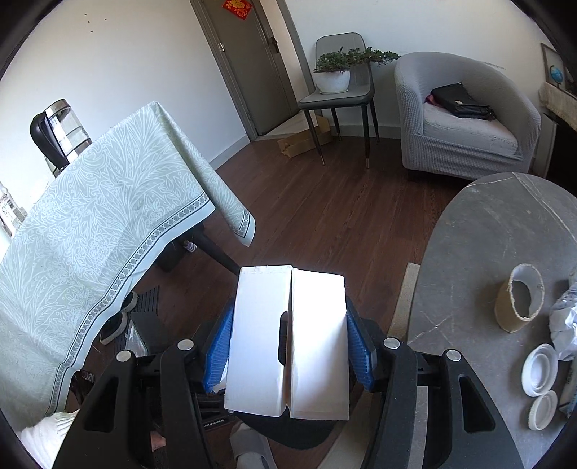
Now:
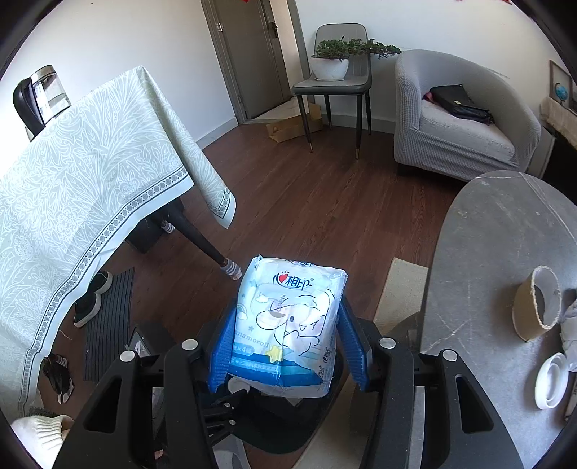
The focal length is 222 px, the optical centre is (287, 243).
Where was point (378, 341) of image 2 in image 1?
on the gripper
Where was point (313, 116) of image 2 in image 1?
[322, 128]
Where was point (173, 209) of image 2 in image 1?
[196, 231]
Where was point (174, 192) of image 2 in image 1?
[198, 217]
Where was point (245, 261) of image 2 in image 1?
hidden
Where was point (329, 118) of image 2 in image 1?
[337, 129]
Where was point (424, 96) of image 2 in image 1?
[426, 100]
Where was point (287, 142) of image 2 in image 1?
[299, 157]
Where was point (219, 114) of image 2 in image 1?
[230, 133]
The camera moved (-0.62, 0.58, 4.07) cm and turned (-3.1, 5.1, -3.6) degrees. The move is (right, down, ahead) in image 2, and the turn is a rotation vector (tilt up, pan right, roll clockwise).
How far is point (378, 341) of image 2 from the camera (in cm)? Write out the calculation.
Match in image 1: it moves with the camera, so can't triangulate
Depth by eye ≈ 7.4 cm
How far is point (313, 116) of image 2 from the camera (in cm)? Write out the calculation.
Match in image 1: (322, 128)
Lens distortion: too large to triangulate
Depth by eye ≈ 144.1 cm
